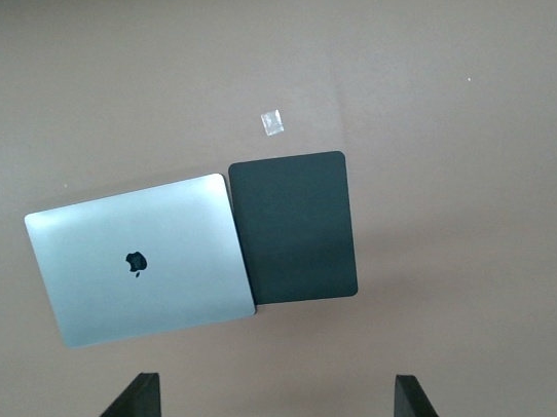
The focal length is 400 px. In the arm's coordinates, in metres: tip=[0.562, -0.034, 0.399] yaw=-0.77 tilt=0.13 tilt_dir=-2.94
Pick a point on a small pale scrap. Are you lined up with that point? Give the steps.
Small pale scrap: pixel (271, 120)
Where the gripper would land: (316, 221)
Gap right in the image ≈ -0.059 m
Gap up in the image ≈ 0.139 m
Image right, in the arm's axes = (cos(yaw), sin(yaw)) = (cos(-0.77), sin(-0.77)) = (0.718, -0.696)
Image up, in the arm's axes = (-sin(yaw), cos(yaw)) = (0.696, 0.718)
Move = gap right × image right + gap up × image up = -0.059 × (0.718, -0.696) + 0.139 × (0.696, 0.718) = (0.054, 0.141) m
Target = tip + move = (0.562, -0.034) + (0.054, 0.141) = (0.616, 0.107) m
Distance to move = √(0.054² + 0.141²) = 0.151 m
Lined up (within 0.02 m)? 0.151 ≥ 0.02, so no
